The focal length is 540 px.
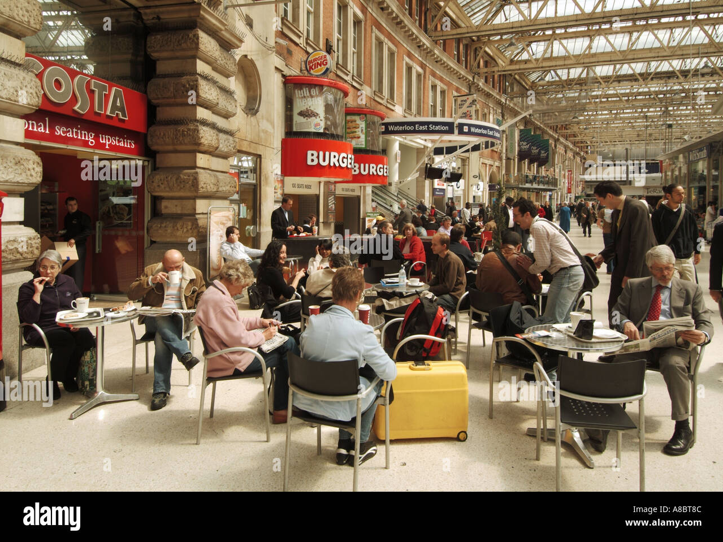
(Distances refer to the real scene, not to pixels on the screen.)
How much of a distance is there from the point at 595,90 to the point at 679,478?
4623 centimetres

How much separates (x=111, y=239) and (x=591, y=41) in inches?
1066

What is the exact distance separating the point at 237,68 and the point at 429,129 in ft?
34.1

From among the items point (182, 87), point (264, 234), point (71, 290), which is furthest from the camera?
point (264, 234)

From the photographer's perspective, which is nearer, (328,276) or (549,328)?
(549,328)

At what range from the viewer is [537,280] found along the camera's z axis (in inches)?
246

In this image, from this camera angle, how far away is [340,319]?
3.63 m

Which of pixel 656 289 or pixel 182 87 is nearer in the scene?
pixel 656 289

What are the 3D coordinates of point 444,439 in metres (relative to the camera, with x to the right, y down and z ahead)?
(0.67, 1.36, 4.38)

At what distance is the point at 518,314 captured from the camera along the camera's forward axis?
4.77m

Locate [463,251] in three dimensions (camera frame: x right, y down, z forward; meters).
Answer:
(1.61, -0.30, 8.56)

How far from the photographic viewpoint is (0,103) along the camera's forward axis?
214 inches

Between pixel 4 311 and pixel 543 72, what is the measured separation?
47.2 meters

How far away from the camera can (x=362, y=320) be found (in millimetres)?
5156

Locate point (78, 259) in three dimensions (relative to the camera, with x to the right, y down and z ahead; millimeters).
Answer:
(-4387, -184, 8413)

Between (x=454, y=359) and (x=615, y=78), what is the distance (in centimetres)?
4263

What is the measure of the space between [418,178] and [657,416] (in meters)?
23.2

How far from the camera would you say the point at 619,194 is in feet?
19.2

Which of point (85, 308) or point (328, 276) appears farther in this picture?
point (328, 276)

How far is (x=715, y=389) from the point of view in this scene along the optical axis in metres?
5.57

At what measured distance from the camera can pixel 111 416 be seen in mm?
4800

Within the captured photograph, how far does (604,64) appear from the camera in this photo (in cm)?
3006

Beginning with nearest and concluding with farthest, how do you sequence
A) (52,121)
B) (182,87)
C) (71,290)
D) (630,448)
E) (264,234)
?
(630,448) → (71,290) → (52,121) → (182,87) → (264,234)
